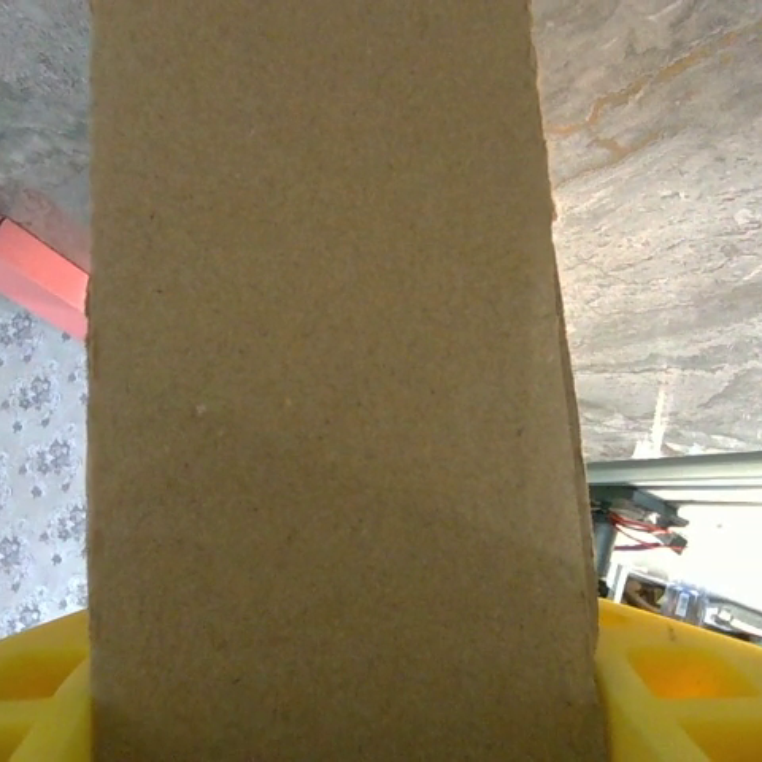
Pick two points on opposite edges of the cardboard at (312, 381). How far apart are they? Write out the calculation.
Physical size ≈ 5.1 cm
Opposite edges: (89, 381), (572, 381)
Size in pixels = 572 − 89 = 483 px
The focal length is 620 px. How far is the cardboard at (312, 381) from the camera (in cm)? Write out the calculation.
Depth = focal length × physical size ÷ size in pixels = 620 × 5.1 ÷ 483 = 6.5 cm
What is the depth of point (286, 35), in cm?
6.7
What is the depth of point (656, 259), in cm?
20.5
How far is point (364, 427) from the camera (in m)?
0.06
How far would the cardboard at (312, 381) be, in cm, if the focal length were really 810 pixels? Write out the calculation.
Depth = focal length × physical size ÷ size in pixels = 810 × 5.1 ÷ 483 = 8.6 cm
